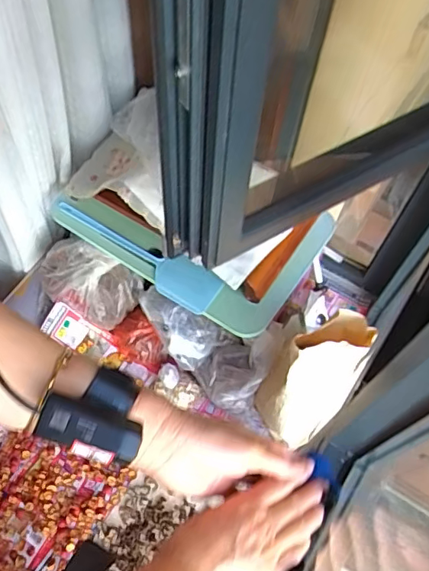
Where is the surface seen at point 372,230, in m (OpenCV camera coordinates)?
(0.429, -0.145, 1.436)

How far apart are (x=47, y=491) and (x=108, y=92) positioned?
96.9 cm

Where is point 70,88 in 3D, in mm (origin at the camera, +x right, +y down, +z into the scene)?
(-327, -438, 1145)

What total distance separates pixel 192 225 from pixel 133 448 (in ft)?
0.929

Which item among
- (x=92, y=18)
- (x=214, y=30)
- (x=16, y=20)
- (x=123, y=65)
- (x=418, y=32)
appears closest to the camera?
(x=214, y=30)

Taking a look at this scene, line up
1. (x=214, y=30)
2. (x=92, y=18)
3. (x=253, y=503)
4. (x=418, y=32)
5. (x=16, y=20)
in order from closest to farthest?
(x=214, y=30)
(x=253, y=503)
(x=16, y=20)
(x=92, y=18)
(x=418, y=32)

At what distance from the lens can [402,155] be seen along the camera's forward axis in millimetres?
630

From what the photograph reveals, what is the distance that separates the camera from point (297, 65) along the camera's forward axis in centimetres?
76.0

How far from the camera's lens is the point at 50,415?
0.316 metres

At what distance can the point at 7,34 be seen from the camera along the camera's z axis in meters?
0.939

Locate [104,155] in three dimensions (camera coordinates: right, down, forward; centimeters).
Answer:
(-25.8, -29.7, 117.4)

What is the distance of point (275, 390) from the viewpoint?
1028mm

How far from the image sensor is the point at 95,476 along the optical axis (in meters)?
1.111

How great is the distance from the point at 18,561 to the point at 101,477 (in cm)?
24.5

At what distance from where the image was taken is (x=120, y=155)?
115.3 centimetres

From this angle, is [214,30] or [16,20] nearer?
[214,30]

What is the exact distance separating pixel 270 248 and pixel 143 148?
337 millimetres

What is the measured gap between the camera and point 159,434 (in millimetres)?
367

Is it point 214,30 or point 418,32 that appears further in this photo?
point 418,32

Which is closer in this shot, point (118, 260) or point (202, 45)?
point (202, 45)

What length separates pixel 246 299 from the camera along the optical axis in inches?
43.16

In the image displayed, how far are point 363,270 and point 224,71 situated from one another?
1117 mm

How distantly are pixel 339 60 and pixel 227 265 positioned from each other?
1.592 feet
